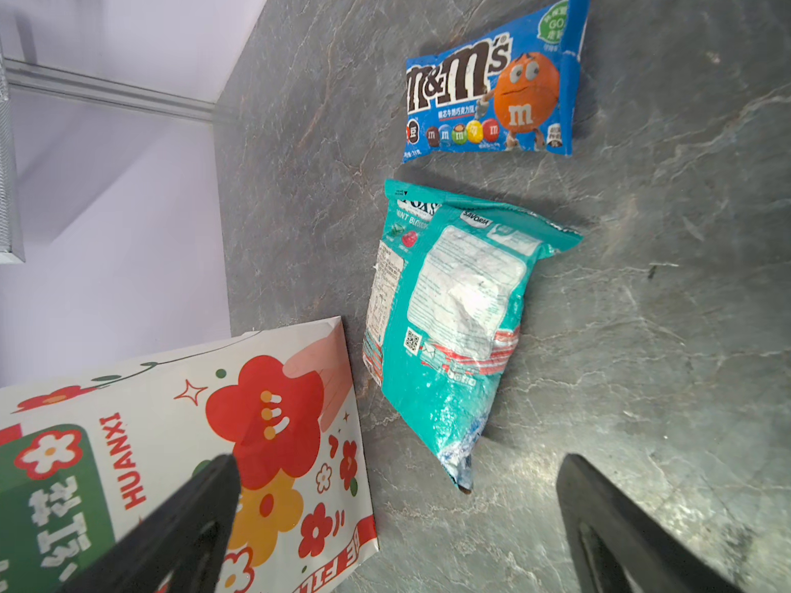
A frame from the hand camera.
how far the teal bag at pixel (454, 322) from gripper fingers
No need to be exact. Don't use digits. ten centimetres
